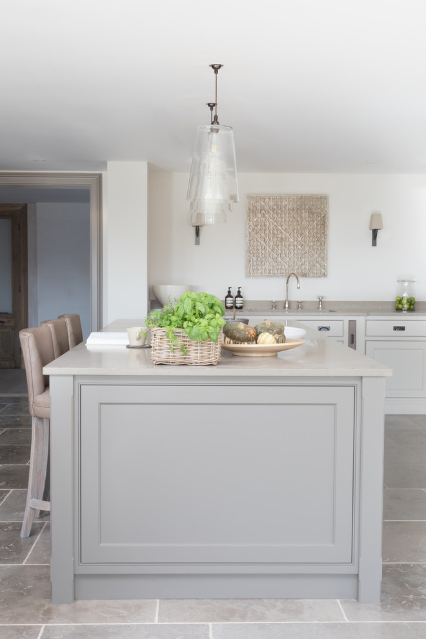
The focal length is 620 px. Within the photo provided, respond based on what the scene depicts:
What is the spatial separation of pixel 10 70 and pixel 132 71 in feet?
2.11

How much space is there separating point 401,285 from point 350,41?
3.83m

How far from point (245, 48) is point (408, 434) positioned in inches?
135

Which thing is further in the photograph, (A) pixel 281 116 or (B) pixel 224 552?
(A) pixel 281 116

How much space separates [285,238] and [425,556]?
3912 millimetres

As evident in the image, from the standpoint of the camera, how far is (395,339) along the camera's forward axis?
225 inches

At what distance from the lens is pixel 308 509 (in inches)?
92.2

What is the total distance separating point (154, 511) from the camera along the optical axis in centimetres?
234

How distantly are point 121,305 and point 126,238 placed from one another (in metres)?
0.62

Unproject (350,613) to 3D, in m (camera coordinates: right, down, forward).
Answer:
(0.51, 1.08, 2.27)

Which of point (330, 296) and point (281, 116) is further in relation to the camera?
point (330, 296)

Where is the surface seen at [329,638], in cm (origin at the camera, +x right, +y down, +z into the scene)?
(40, 108, 210)

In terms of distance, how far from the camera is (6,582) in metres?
2.48

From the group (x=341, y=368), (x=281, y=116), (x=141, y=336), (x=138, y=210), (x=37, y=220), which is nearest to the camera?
(x=341, y=368)

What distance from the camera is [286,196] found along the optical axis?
6184 millimetres

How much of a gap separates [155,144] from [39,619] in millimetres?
3601

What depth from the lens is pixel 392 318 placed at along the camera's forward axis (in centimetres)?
567

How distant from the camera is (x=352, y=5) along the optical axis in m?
2.44

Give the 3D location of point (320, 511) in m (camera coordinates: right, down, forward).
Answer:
(0.41, 0.73, 2.34)

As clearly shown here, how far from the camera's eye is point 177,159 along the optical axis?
5.48 meters

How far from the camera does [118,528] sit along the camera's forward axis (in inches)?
91.7

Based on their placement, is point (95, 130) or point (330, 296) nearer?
point (95, 130)

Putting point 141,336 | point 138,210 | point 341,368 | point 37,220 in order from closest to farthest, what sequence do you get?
1. point 341,368
2. point 141,336
3. point 138,210
4. point 37,220
